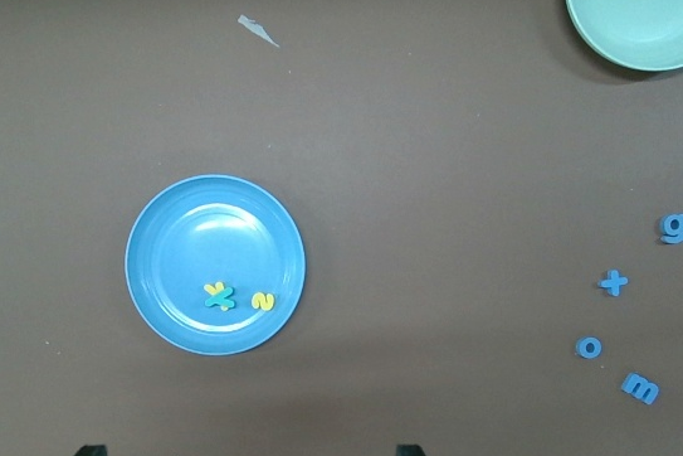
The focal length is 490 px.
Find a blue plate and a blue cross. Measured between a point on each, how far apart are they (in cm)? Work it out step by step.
Blue plate: at (214, 241), depth ≈ 54.8 cm
Blue cross: at (614, 281), depth ≈ 54.6 cm
Gap across the image ≈ 45.4 cm
Depth gap = 54.8 − 54.6 = 0.2 cm
Distance = √(gap across the image² + depth gap²) = √(45.4² + 0.2²) = 45.4 cm
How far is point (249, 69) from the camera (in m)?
0.541
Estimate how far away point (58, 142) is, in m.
0.548
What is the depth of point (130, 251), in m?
0.532
